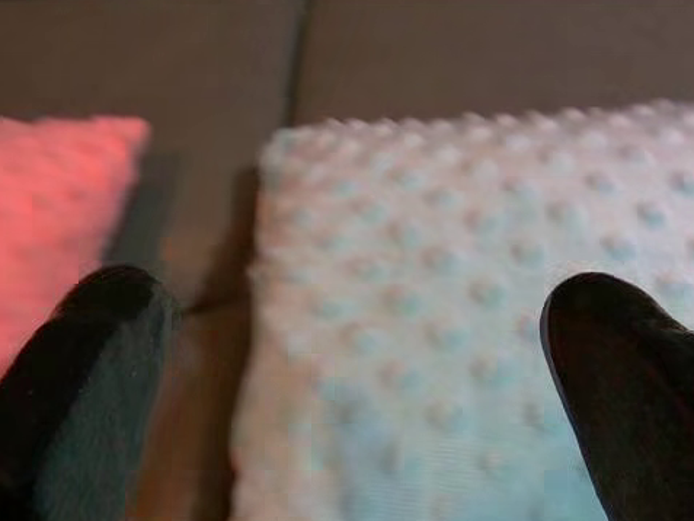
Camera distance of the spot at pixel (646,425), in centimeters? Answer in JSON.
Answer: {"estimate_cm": 7.6}
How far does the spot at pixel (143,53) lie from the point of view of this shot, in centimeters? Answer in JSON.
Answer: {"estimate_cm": 42.1}
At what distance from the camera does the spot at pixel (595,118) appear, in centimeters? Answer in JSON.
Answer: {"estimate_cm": 25.5}
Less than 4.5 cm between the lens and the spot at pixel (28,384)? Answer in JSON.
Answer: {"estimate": false}
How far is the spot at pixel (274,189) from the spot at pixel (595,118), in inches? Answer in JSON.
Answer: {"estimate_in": 5.6}
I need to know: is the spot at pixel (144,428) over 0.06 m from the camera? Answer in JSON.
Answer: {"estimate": true}
